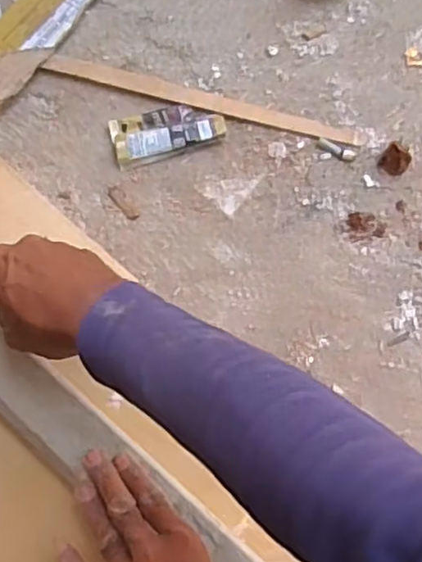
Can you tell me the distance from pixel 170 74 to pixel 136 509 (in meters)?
0.44

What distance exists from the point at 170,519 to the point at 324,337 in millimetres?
260

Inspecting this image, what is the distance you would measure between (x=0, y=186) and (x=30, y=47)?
0.19 m

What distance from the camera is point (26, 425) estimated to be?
51.5cm

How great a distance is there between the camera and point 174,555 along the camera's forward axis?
438 mm

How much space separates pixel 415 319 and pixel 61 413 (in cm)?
35.2

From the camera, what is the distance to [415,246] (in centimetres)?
66.0

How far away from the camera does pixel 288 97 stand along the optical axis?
0.68 m

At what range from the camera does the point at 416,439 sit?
2.065 ft

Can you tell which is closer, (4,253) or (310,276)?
(4,253)

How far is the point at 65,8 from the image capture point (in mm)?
687

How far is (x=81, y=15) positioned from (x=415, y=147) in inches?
14.98

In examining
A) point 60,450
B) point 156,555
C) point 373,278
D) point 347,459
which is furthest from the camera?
point 373,278

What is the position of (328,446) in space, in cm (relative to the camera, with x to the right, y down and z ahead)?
(5.3, 7.5, 29.8)

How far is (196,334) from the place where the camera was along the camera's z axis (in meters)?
0.37

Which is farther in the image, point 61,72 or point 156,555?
point 61,72

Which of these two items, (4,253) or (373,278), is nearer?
(4,253)

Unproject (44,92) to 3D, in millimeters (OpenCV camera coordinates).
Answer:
(-175, -199, 680)

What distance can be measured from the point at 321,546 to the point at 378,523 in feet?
0.12

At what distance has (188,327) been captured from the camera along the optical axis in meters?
0.38

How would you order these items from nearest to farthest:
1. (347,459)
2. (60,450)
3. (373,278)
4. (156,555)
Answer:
1. (347,459)
2. (156,555)
3. (60,450)
4. (373,278)

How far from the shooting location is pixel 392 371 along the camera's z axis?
63.9 centimetres

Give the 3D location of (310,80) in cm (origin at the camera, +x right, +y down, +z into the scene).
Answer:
(10.4, -21.1, 68.3)
